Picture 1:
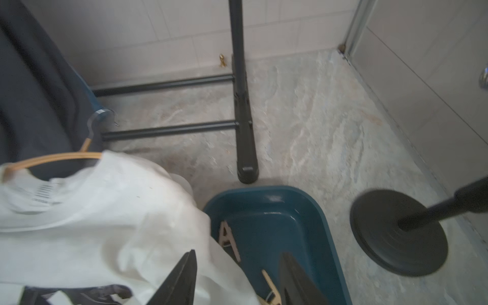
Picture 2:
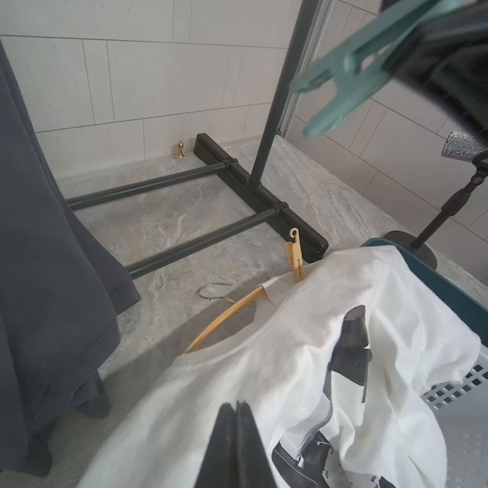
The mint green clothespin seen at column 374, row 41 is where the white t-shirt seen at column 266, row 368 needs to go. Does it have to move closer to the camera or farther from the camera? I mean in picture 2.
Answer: closer
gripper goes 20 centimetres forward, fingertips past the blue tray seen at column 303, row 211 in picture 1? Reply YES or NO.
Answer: YES
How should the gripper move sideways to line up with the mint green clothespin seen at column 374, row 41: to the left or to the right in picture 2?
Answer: right
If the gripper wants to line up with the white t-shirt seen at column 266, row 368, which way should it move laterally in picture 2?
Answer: right
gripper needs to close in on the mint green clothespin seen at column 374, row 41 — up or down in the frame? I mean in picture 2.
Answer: up
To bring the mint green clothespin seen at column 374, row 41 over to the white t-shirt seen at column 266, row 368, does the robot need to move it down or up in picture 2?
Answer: down
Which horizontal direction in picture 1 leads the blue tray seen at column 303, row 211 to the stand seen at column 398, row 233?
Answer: right
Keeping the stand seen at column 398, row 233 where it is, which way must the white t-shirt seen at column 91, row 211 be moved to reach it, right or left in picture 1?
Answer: right
